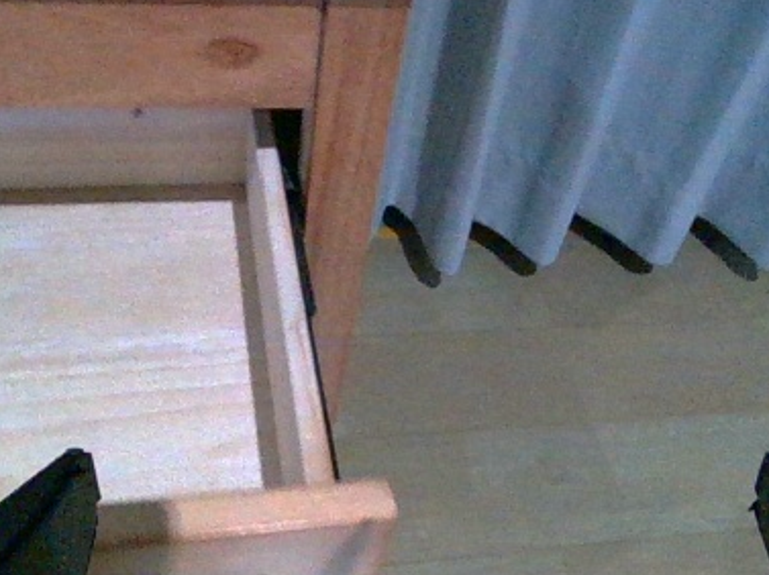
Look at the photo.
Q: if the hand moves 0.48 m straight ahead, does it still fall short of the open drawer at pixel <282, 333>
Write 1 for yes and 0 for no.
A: 0
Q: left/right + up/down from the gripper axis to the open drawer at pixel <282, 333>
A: 3.9 cm to the left, 11.1 cm down
